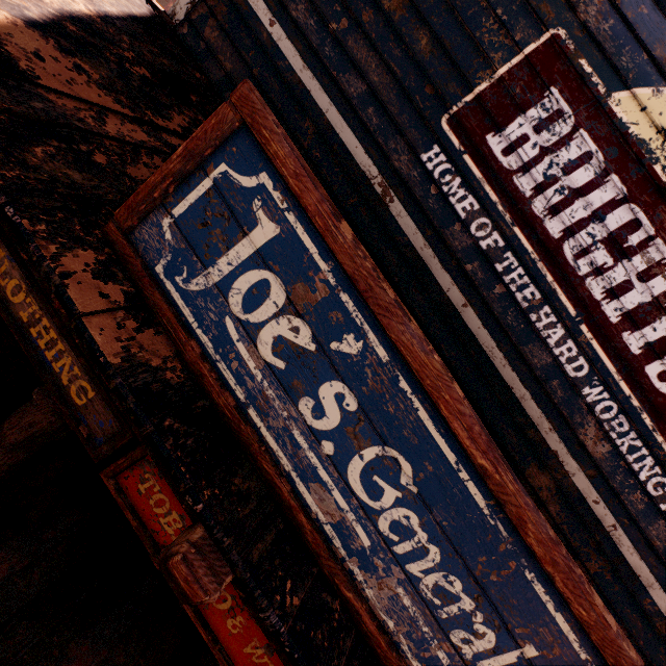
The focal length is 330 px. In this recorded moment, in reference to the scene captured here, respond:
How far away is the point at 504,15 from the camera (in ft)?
8.82

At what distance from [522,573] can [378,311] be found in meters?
1.12

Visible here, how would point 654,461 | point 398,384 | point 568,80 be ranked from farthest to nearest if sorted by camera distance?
point 654,461, point 568,80, point 398,384

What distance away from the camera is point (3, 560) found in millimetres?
2645

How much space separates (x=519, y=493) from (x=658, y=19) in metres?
3.64

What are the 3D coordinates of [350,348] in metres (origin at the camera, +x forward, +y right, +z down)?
(1.29, 0.07, 0.06)

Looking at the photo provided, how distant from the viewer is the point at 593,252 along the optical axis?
2752 mm

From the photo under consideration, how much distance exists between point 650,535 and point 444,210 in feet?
11.1

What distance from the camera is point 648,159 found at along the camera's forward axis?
102 inches

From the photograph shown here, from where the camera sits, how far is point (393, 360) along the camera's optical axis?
1257 mm

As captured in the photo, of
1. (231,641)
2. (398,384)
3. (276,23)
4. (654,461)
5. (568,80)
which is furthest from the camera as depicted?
(276,23)

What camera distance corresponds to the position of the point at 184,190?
4.50ft

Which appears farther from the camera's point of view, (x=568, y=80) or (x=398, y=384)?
(x=568, y=80)

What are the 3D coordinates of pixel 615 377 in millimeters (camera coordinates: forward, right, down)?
(2834, 2404, 376)

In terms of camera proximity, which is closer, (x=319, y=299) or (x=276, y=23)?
(x=319, y=299)

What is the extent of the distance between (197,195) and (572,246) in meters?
2.94

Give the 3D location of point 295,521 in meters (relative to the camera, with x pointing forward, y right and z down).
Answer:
(1.42, -0.16, 0.80)

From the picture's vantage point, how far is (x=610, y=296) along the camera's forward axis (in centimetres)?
278

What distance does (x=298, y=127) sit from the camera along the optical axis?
125 inches

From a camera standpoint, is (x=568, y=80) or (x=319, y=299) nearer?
(x=319, y=299)

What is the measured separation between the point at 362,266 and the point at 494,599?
1.37m

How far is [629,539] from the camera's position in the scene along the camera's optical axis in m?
2.96

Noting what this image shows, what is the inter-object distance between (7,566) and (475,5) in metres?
5.89
